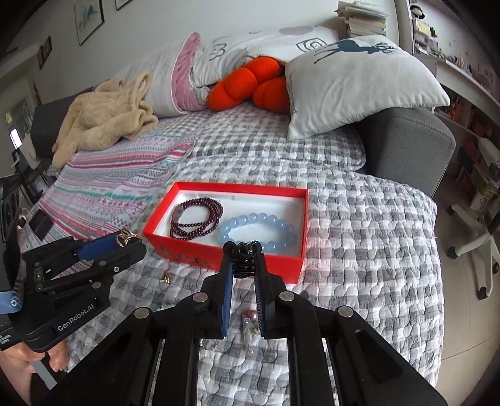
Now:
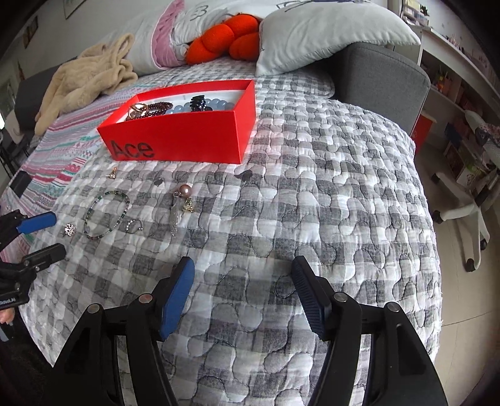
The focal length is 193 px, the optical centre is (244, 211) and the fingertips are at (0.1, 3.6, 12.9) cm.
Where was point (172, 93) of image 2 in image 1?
[218, 190]
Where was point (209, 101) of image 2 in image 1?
[265, 217]
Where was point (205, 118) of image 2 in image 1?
[273, 261]
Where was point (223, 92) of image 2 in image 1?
[276, 199]
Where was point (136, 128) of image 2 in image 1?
[191, 248]
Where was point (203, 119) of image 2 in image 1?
[271, 261]
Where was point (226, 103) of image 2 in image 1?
[284, 224]
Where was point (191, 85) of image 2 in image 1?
[239, 183]
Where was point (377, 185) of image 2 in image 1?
[404, 288]
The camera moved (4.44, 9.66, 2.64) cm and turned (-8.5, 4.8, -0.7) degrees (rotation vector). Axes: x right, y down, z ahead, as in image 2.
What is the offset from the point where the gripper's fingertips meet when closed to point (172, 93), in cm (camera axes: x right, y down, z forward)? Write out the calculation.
Match in image 1: (218, 190)
Lens distortion: too large to triangulate
Estimated depth ~ 21.4 cm
Right of the camera ~ -9.9 cm
Down from the camera ~ -16.0 cm
Offset = (right, down, depth) - fingertips = (-9.9, -16.0, 21.4) - (0.1, 3.6, 12.9) = (-10.0, -19.6, 8.5) cm
Would closing now pinch that exact spot? no
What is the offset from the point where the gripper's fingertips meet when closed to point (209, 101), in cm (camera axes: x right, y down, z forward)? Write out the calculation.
Match in image 1: (265, 217)
Lens distortion: too large to triangulate
Estimated depth ~ 18.7 cm
Right of the camera ~ -3.8 cm
Down from the camera ~ -12.2 cm
Offset = (right, down, depth) - fingertips = (-3.8, -12.2, 18.7) - (0.1, 3.6, 12.9) = (-3.9, -15.8, 5.8) cm
Would closing now pinch that exact spot? no
